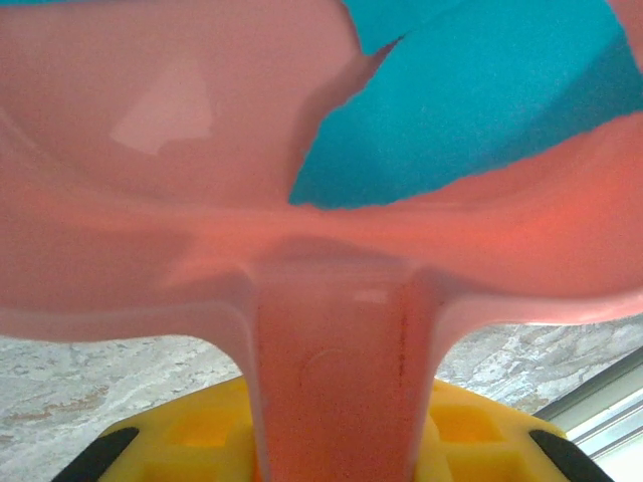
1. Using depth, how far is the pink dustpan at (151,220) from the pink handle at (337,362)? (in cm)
4.5
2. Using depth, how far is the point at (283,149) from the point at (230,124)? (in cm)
1.1
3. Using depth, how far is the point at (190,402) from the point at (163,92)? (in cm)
5.8
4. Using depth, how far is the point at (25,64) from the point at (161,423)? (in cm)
6.8
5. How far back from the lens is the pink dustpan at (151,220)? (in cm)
7.5
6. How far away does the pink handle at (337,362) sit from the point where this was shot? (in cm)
5.8
